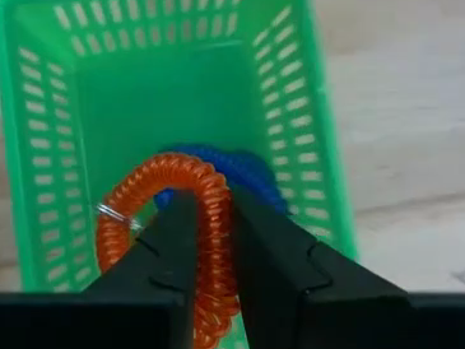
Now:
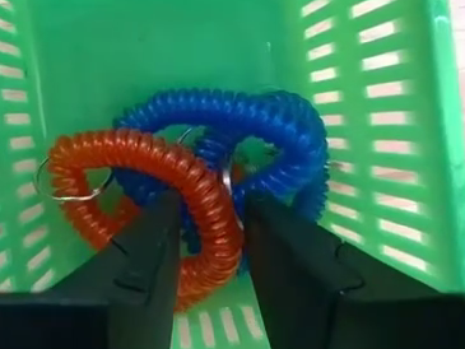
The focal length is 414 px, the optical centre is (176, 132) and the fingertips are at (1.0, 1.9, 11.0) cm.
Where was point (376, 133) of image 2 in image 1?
[306, 185]
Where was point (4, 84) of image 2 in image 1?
[63, 154]
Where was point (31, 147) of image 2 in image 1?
[78, 195]
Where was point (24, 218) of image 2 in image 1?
[74, 243]
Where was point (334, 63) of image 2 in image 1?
[282, 137]
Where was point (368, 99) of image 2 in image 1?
[301, 164]
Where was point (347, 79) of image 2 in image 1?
[289, 149]
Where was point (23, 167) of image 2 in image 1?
[73, 209]
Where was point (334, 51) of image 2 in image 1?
[281, 130]
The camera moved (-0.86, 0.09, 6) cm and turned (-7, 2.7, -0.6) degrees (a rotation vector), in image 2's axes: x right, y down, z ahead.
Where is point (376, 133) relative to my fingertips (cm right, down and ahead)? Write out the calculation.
Same point in image 1: (306, 185)
Lens distortion: small
Corrected for the turn = (306, 185) rotated by (7, -2.7, 0.6) degrees = (284, 135)
Disparity in x = 284 - 376 = -92 px
Pixels from centre = 284 - 176 = 108 px
Depth = (focal length · move right - pixels from centre · move ahead) / disparity = (414 · (-0.86) - 108 · 6) / (-92) = (-356.04 - 648) / (-92) = -1004.04 / (-92) = 10.9 cm
Right of the camera = (x - centre x) · depth / focal length = (376 - 176) · 10.9 / 414 = 5.3 cm
Down from the camera = (y - centre y) · depth / focal length = (133 - 132) · 10.9 / 414 = 0.0 cm
From the fingertips = (right, down, depth) - fingertips = (5.3, 0.0, 10.9) - (1.0, 1.9, 11.0) = (4.3, -1.9, -0.1) cm
Between the fingers? maybe
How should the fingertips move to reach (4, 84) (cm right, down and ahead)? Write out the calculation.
Same point in image 1: (63, 154)
Lens distortion: small
Corrected for the turn = (63, 154) rotated by (7, -2.7, 0.6) degrees = (42, 102)
Disparity in x = 42 - 4 = 38 px
Pixels from centre = 42 - 176 = -134 px
Depth = (focal length · move right - pixels from centre · move ahead) / disparity = (414 · (-0.86) - (-134) · 6) / 38 = (-356.04 - (-804)) / 38 = 447.96 / 38 = 11.8 cm
Right of the camera = (x - centre x) · depth / focal length = (4 - 176) · 11.8 / 414 = -4.9 cm
Down from the camera = (y - centre y) · depth / focal length = (84 - 132) · 11.8 / 414 = -1.4 cm
From the fingertips = (right, down, depth) - fingertips = (-4.9, -1.4, 11.8) - (1.0, 1.9, 11.0) = (-5.9, -3.3, 0.8) cm
Between the fingers? no
